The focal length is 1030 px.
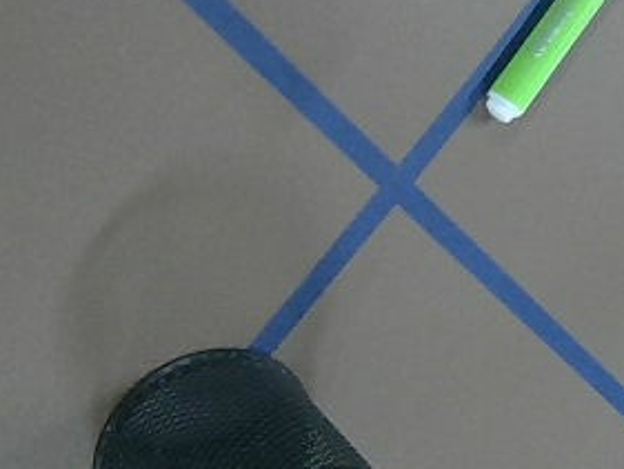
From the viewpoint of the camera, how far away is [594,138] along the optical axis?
16.20 inches

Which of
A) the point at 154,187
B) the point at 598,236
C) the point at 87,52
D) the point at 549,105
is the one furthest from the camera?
the point at 598,236

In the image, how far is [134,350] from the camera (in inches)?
14.17

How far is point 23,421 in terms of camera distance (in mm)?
352

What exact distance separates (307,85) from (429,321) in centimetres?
11.1

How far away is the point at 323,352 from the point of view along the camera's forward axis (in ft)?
1.28

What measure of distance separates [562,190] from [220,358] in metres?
0.15

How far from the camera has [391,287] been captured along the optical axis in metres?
0.39

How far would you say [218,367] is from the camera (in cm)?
36.3

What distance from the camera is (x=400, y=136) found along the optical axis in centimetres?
37.5

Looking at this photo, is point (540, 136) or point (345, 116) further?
point (540, 136)

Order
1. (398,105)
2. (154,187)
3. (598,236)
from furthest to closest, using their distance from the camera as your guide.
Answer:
(598,236), (398,105), (154,187)

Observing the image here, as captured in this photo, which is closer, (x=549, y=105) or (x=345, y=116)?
(x=345, y=116)

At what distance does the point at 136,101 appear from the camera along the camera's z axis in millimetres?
334

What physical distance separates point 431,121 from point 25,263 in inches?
5.87

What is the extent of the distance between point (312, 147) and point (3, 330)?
117 mm

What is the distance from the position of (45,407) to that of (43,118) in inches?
3.84

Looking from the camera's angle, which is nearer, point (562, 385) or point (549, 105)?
point (549, 105)

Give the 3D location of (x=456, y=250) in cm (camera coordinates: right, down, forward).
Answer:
(5.7, 0.6, 40.1)

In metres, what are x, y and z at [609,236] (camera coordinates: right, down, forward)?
(0.127, 0.001, 0.431)

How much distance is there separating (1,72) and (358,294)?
149 millimetres

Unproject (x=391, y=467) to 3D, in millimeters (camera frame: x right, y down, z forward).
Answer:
(33, 96, 422)

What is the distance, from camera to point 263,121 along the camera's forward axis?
0.35 metres
